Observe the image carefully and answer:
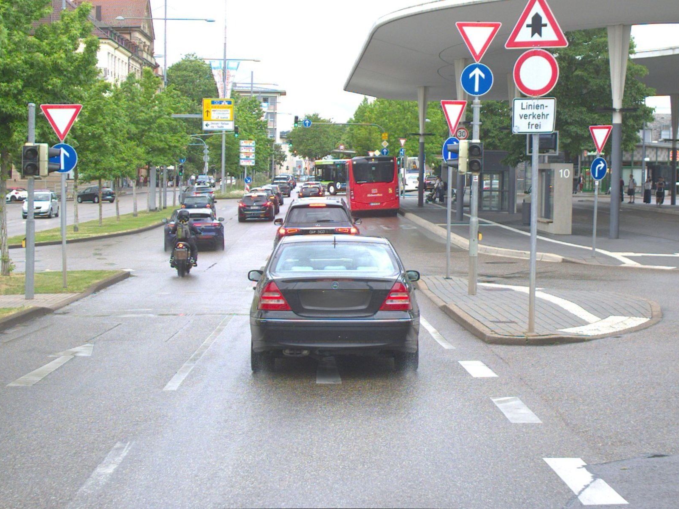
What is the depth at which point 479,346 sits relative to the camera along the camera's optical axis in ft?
58.3

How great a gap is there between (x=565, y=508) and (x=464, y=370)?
22.1ft

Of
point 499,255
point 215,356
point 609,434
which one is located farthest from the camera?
point 499,255

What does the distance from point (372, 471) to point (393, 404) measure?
3024 mm

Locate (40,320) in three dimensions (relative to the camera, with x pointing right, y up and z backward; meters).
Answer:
(-4.56, -1.00, -22.09)

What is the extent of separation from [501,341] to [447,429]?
23.6 feet

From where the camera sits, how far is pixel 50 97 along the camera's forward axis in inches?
1210

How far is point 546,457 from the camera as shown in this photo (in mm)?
9695

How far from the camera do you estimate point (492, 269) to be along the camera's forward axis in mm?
35030

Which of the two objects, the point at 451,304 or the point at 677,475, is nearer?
the point at 677,475

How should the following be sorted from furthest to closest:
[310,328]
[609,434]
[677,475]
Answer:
1. [310,328]
2. [609,434]
3. [677,475]

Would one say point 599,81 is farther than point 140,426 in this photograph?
Yes

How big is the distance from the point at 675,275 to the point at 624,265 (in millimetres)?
3381

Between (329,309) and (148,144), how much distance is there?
61.2 meters

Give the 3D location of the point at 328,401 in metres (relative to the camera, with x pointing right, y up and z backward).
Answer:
(-0.09, -1.26, -12.54)

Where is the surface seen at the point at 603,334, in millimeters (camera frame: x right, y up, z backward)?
(3453, -1040, -19075)

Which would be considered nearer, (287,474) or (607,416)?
(287,474)

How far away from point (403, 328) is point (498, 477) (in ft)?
14.8

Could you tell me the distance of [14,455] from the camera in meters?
9.70

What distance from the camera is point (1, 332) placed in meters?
19.5

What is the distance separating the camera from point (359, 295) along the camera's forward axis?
13.5 meters

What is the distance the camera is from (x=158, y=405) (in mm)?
12335

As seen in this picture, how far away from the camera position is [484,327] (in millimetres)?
19561
